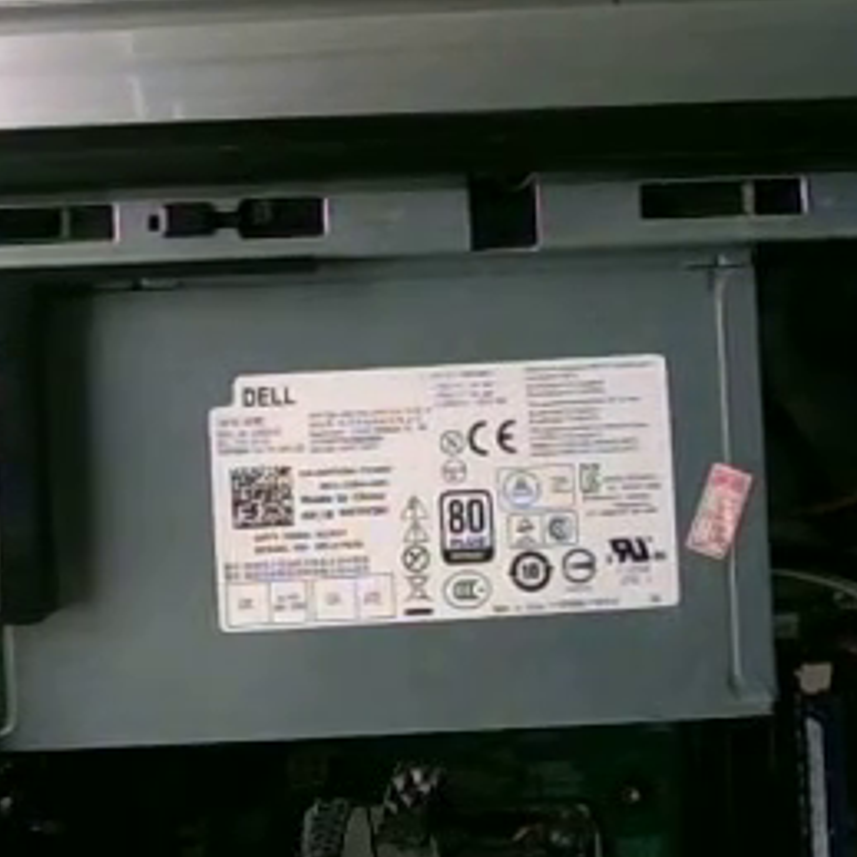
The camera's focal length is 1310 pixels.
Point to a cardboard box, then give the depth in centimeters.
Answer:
I'd need a view that shows the cardboard box, and this one doesn't.
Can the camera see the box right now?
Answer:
yes
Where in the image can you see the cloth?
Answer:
No cloth in view, so I can't say.
